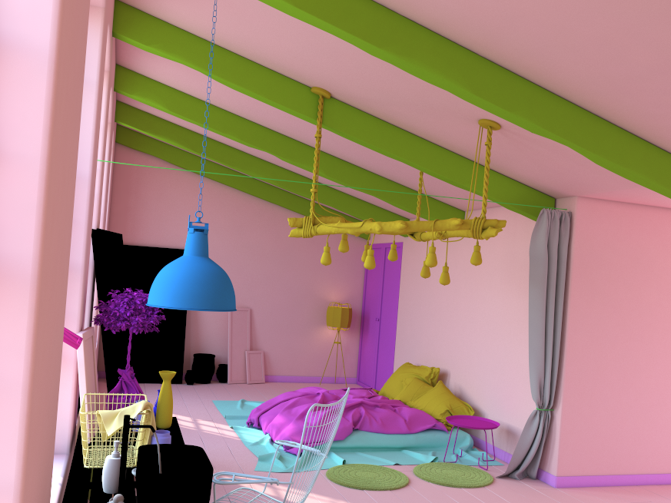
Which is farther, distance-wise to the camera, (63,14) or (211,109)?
(211,109)

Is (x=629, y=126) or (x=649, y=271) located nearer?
(x=629, y=126)

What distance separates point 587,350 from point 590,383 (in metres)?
0.34

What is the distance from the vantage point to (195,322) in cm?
1159

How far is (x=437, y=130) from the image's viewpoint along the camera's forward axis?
6.32 metres

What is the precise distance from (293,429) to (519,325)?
277 cm

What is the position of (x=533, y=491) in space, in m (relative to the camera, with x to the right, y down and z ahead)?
(1.93, 2.34, 6.54)

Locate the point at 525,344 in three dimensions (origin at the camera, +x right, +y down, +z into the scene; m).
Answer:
(2.09, 1.02, 7.43)

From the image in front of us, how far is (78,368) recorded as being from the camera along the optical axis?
4.17 m

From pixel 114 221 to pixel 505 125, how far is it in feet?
24.7

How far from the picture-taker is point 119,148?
444 inches

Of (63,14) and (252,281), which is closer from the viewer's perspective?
(63,14)

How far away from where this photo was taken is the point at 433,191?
8.57m

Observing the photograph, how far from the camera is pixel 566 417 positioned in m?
6.75

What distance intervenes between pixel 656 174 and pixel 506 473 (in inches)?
136

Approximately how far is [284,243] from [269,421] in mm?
4507

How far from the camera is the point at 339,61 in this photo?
5513mm

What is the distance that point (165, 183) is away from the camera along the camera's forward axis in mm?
11477

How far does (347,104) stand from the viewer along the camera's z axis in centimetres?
644

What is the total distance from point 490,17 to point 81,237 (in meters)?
2.84

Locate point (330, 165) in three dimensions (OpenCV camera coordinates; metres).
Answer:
(-0.06, -1.06, 8.48)

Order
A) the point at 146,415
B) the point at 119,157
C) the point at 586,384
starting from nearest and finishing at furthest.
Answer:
the point at 146,415 < the point at 586,384 < the point at 119,157

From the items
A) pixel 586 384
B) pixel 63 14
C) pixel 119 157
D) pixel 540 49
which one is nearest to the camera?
pixel 63 14
